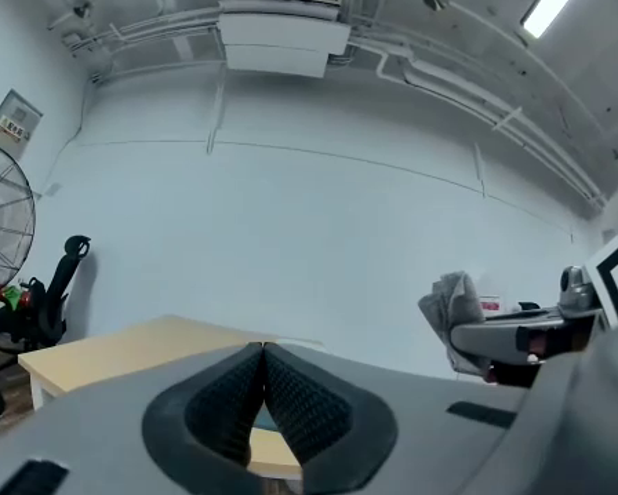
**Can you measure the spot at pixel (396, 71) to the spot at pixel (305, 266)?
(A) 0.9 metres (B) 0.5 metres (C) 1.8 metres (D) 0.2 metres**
C

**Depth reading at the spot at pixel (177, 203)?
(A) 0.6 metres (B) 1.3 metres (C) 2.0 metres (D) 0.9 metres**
B

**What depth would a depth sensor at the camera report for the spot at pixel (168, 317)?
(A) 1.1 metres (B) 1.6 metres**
A

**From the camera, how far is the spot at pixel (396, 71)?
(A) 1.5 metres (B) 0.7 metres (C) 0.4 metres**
A

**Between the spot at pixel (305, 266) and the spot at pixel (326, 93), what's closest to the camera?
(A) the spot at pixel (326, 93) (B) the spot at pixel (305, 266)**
B

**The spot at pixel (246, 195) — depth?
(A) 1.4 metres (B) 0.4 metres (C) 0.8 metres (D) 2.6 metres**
A

